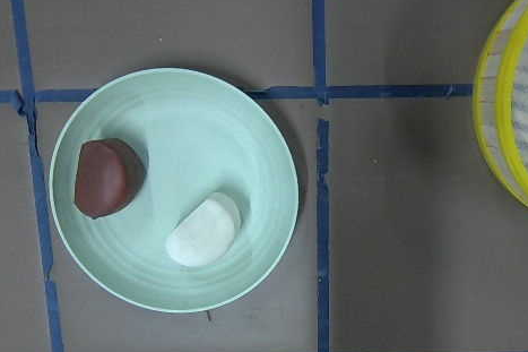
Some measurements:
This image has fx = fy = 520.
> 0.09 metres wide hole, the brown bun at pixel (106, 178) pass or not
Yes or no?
Yes
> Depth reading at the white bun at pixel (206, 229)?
0.410 metres
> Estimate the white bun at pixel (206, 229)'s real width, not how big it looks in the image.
0.041 metres
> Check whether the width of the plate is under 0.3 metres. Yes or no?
Yes
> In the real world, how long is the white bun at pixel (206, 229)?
0.064 metres
